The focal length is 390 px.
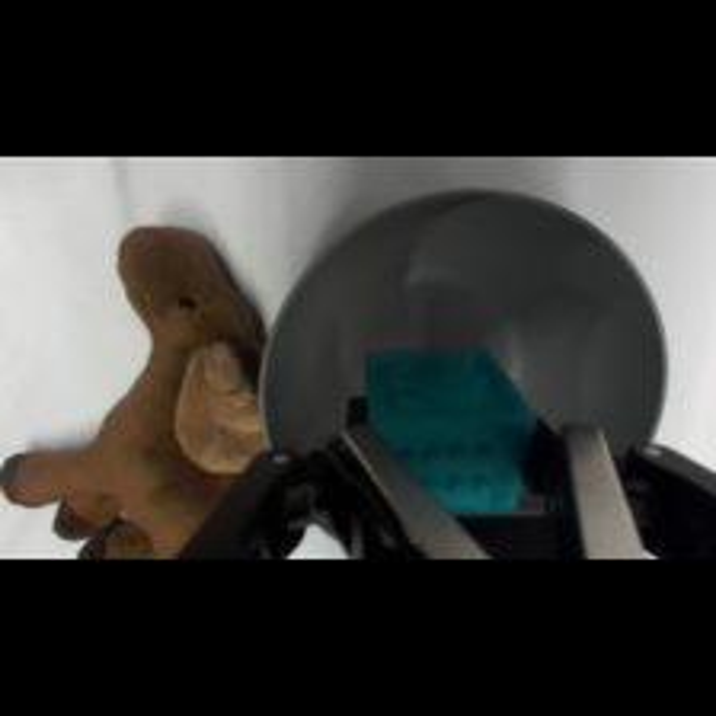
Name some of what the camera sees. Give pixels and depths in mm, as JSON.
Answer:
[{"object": "blue cube", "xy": [449, 429], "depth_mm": 122}, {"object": "grey bowl", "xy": [465, 273], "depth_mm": 200}, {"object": "brown plush moose", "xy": [161, 401], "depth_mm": 175}]

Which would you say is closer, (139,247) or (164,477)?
(139,247)

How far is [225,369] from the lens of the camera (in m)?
0.16

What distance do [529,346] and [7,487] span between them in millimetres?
293

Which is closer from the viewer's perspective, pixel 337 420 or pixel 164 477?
pixel 164 477

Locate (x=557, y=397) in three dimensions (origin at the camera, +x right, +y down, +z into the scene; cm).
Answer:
(10.4, 1.9, 20.3)

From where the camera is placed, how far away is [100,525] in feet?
0.75

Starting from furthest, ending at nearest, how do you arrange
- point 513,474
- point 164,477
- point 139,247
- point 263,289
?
1. point 263,289
2. point 164,477
3. point 139,247
4. point 513,474

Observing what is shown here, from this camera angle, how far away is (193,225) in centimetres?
20.2

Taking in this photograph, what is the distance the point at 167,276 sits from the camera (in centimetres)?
16.9

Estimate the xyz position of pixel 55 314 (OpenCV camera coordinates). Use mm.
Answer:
(-168, -27, 214)

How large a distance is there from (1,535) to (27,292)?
165 millimetres

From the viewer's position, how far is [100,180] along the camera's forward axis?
0.643 feet

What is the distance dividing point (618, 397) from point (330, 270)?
0.14 m

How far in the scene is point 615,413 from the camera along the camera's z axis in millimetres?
181

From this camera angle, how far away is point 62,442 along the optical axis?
0.23 m

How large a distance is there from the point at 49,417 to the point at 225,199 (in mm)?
167

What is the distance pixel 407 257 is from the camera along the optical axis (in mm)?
197
